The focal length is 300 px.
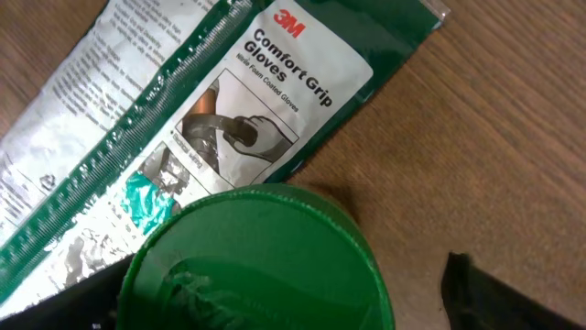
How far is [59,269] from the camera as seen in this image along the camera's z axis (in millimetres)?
148

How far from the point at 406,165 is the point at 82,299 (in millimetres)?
132

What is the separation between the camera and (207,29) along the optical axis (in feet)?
0.478

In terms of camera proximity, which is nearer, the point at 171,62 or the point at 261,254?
the point at 261,254

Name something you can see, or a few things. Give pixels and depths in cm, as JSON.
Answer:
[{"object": "green-lidded container", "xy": [256, 261], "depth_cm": 6.6}]

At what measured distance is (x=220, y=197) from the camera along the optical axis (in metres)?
0.067

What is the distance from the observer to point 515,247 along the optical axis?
13.5 centimetres

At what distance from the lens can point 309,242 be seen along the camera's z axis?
0.065 meters

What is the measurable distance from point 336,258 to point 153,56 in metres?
0.137

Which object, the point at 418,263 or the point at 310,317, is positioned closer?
the point at 310,317

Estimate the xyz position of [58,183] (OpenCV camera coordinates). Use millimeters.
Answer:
(-120, 10, 152)

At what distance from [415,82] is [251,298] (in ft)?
0.414

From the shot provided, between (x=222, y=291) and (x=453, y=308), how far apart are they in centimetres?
6.8

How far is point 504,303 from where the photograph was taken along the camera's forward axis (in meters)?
0.066

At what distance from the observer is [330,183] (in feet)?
0.486

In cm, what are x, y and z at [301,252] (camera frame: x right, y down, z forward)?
(0.2, 1.9, 6.5)

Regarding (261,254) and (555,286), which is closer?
(261,254)

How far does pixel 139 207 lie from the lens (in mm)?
145
